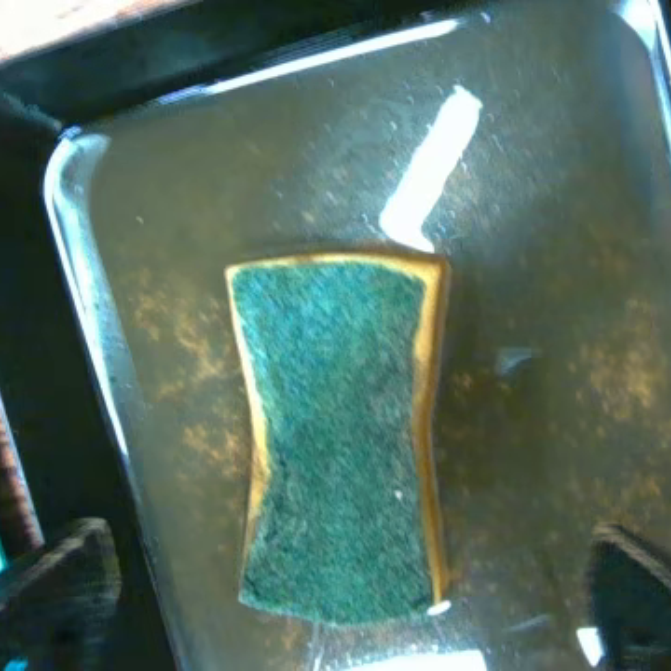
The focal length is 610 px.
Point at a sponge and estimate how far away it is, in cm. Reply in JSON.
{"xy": [338, 314], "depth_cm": 14.8}
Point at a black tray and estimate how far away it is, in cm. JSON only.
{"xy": [73, 84], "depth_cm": 15.3}
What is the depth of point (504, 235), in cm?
16.4
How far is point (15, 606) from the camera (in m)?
0.069
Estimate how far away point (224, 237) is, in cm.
17.2
